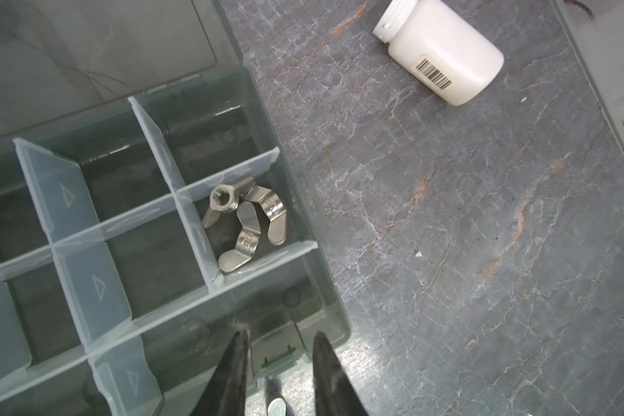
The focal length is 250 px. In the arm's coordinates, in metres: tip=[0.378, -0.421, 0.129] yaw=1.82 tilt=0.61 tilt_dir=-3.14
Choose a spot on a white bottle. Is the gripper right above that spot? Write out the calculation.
White bottle: pixel (444, 52)
Spot straight below the gripper: (255, 284)
Offset right in the picture ~ 0.154 m
Offset up in the picture ~ 0.182 m
Picture right, in the arm's axes = (cos(yaw), sin(yaw)) = (cos(1.82), sin(1.82)) = (-0.247, 0.969)
Picture up, in the arm's axes = (-sin(yaw), cos(yaw)) = (-0.969, -0.247)
Move = offset right * picture right + offset up * picture up = 0.154 * (-0.247, 0.969) + 0.182 * (-0.969, -0.247) = (-0.214, 0.104) m
Target = tip + move = (0.378, -0.421) + (-0.214, 0.104) = (0.164, -0.317) m
Distance to move = sqrt((-0.214)**2 + 0.104**2) = 0.238 m
Lined up (within 0.02 m)? 0.238 >= 0.02, so no
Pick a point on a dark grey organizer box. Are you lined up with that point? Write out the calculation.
Dark grey organizer box: pixel (82, 310)
Spot straight below the gripper: (255, 284)
Offset right in the picture ~ -0.106 m
Offset up in the picture ~ -0.002 m
Picture right, in the arm's axes = (cos(yaw), sin(yaw)) = (cos(1.82), sin(1.82)) = (-0.247, 0.969)
Picture up, in the arm's axes = (-sin(yaw), cos(yaw)) = (-0.969, -0.247)
Move = offset right * picture right + offset up * picture up = -0.106 * (-0.247, 0.969) + (-0.002) * (-0.969, -0.247) = (0.028, -0.102) m
Target = tip + move = (0.378, -0.421) + (0.028, -0.102) = (0.406, -0.523) m
Distance to move = sqrt(0.028**2 + (-0.102)**2) = 0.106 m
Lined up (within 0.02 m)? 0.106 >= 0.02, so no
